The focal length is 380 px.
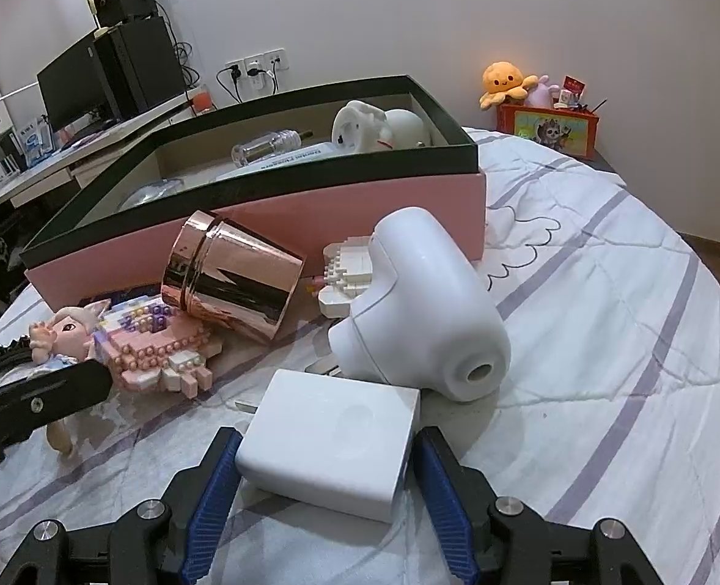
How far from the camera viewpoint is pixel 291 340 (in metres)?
0.159

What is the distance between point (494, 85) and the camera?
3.320 ft

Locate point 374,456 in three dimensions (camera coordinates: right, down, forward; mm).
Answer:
(4, 44, 95)

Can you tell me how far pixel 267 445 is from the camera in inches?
3.95

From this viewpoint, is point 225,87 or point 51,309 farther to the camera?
point 225,87

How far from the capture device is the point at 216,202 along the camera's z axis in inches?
6.43

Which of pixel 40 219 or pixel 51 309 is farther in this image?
pixel 40 219

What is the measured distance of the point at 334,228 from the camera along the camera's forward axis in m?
0.173

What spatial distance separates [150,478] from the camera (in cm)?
11.2

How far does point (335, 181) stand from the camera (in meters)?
0.160

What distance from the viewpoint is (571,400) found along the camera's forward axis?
0.380 ft

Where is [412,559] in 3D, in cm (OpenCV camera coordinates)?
(1.6, 7.3, 8.5)

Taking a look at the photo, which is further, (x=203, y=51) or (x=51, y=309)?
(x=203, y=51)

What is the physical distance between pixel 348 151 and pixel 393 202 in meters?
0.094

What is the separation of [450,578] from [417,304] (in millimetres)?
79

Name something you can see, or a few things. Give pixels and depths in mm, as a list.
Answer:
- white charger (334, 449): 98 mm
- rose-gold cup (230, 284): 141 mm
- white hair dryer (420, 315): 106 mm

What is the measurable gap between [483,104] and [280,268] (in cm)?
117.4

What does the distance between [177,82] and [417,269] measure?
152.5 cm
